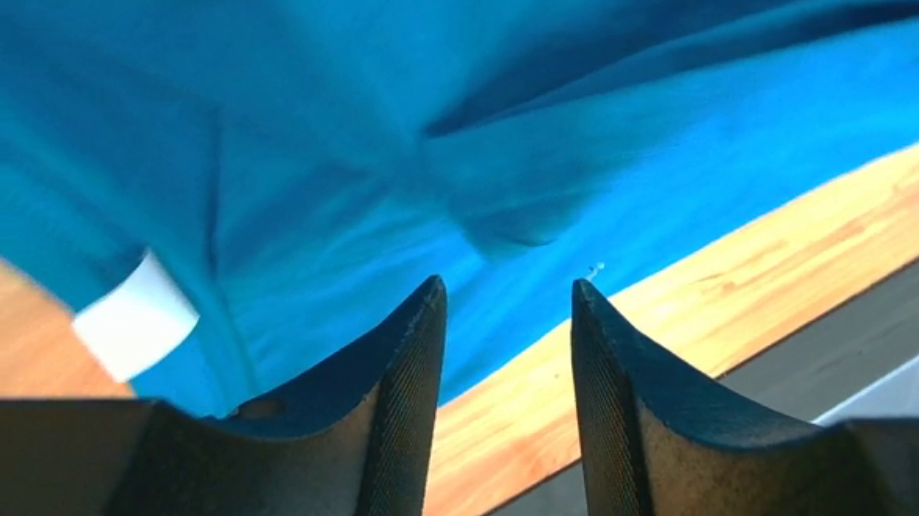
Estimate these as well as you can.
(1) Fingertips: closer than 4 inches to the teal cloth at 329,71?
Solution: yes
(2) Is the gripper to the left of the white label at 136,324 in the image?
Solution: no
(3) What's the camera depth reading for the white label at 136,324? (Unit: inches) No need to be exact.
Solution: roughly 6 inches
